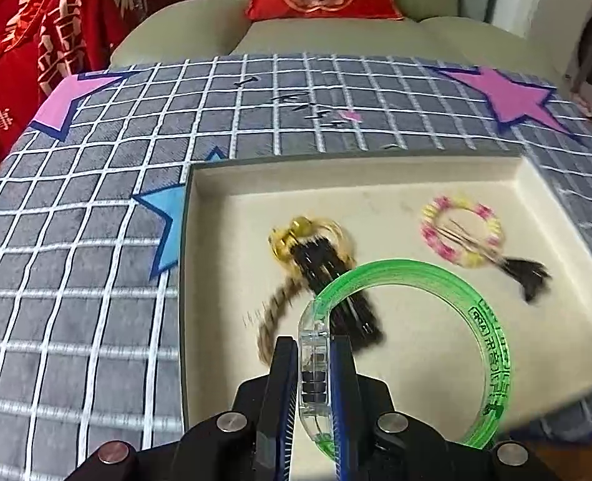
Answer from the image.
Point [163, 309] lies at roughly 23.0 cm from the camera.
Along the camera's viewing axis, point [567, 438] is 17.3 cm out.
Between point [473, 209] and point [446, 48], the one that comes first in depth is point [473, 209].
